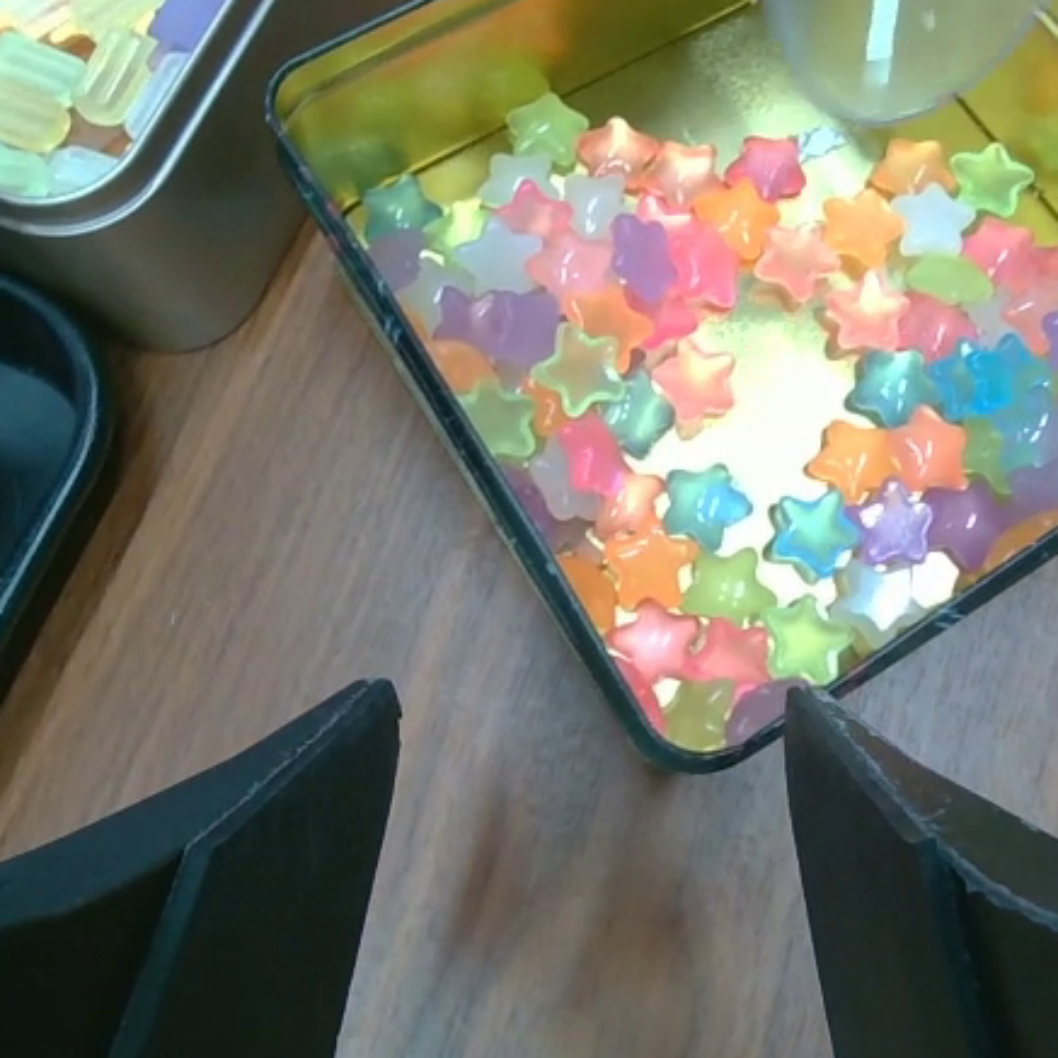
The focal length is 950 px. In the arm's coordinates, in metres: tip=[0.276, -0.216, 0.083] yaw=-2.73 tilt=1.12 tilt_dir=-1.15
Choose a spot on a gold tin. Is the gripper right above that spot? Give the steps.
Gold tin: at (667, 47)
Where the gripper would land: (611, 744)
Gap right in the image: about 0.015 m
Gap up in the image: about 0.188 m
Image right, in the arm's axes = (cos(yaw), sin(yaw)) = (cos(-2.73), sin(-2.73)) = (-0.916, -0.400)
Image up, in the arm's axes = (-sin(yaw), cos(yaw)) = (0.400, -0.916)
Move = gap right * image right + gap up * image up = 0.015 * (-0.916, -0.400) + 0.188 * (0.400, -0.916) = (0.061, -0.178) m
Goal = tip + move = (0.276, -0.216) + (0.061, -0.178) = (0.337, -0.394) m
Length of the move = sqrt(0.061^2 + (-0.178)^2) = 0.188 m
Lined up (within 0.02 m)? 0.188 >= 0.02, so no
